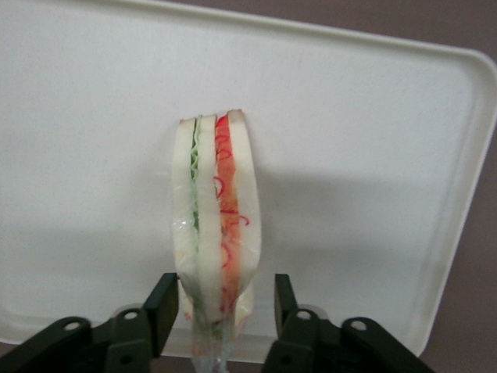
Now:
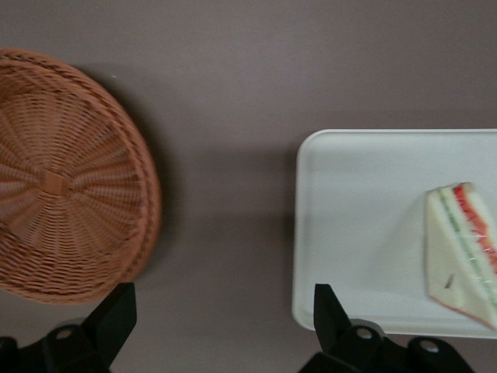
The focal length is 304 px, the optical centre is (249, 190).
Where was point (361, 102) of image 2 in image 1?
out of view
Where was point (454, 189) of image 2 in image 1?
[218, 119]
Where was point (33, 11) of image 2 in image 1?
out of view
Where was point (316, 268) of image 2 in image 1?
[10, 236]
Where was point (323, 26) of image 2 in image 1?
out of view
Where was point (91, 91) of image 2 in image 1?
out of view
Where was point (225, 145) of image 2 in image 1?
out of view
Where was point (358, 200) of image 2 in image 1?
[70, 123]
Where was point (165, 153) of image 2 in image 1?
out of view
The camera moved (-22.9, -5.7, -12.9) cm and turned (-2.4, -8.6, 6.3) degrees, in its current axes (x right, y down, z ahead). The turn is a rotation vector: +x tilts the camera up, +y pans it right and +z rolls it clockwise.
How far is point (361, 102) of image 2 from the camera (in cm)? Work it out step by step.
Match in image 1: out of view, so can't triangulate
Depth ≈ 33.2 cm
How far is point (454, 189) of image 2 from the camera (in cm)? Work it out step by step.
Match in image 1: (218, 119)
Lens distortion: small
Without the rotation = (218, 119) rotated by (2.4, 8.6, -6.3) degrees = (255, 107)
Shift in x = 255 − 454 = -199 px
Pixels from centre = 255 − 249 = 6 px
Depth = (focal length × move right − pixels from centre × move ahead) ÷ shift = (304 × (-22.9) − 6 × (-12.9)) ÷ (-199) = (-6961.6 − (-77.4)) ÷ (-199) = -6884.2 ÷ (-199) = 34.6 cm
